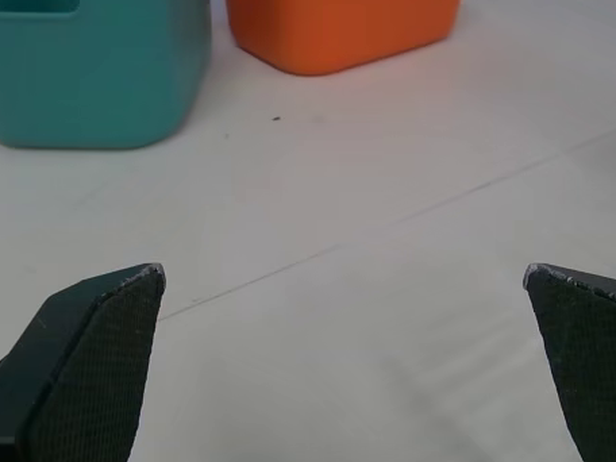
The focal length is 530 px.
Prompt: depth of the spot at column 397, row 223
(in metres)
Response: Depth: 0.318 metres.

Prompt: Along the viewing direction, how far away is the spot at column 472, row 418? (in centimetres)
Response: Looks like 21.9 centimetres.

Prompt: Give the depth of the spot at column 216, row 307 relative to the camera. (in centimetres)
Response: 26.0 centimetres.

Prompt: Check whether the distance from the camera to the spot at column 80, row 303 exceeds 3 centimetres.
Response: yes

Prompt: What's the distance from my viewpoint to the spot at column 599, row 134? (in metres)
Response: Its depth is about 0.410 metres.

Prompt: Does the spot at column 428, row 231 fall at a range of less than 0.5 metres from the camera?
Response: yes

